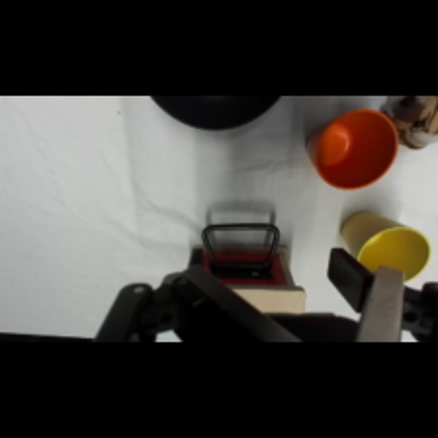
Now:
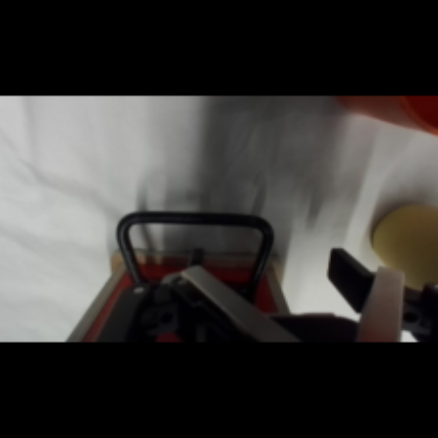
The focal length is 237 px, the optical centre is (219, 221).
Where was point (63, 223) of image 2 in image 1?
[166, 232]
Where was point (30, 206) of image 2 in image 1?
[149, 224]
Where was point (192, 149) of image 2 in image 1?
[235, 190]
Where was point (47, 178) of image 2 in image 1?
[160, 209]
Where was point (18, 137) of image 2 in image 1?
[147, 190]
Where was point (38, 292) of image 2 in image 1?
[148, 272]
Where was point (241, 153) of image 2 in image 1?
[261, 191]
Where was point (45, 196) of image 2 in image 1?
[158, 218]
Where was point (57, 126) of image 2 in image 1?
[167, 183]
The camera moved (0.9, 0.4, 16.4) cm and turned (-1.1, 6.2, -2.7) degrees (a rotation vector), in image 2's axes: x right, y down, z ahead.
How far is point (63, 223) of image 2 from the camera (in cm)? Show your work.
Same point in image 1: (166, 232)
Lens distortion: small
Corrected for the turn = (166, 232) rotated by (1.1, -6.2, 2.7) degrees = (138, 225)
Disparity in x = 138 − 63 = 75 px
Pixels from centre = 138 − 219 = -81 px
Depth = (focal length × move right − pixels from centre × move ahead) ÷ disparity = (237 × 0.9 − (-81) × 16.4) ÷ 75 = (213.3 − (-1328.4)) ÷ 75 = 1541.7 ÷ 75 = 20.6 cm
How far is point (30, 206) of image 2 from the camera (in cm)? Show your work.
Same point in image 1: (149, 224)
Lens distortion: small
Corrected for the turn = (149, 224) rotated by (1.1, -6.2, 2.7) degrees = (120, 215)
Disparity in x = 120 − 30 = 90 px
Pixels from centre = 120 − 219 = -99 px
Depth = (focal length × move right − pixels from centre × move ahead) ÷ disparity = (237 × 0.9 − (-99) × 16.4) ÷ 90 = (213.3 − (-1623.6)) ÷ 90 = 1836.9 ÷ 90 = 20.4 cm
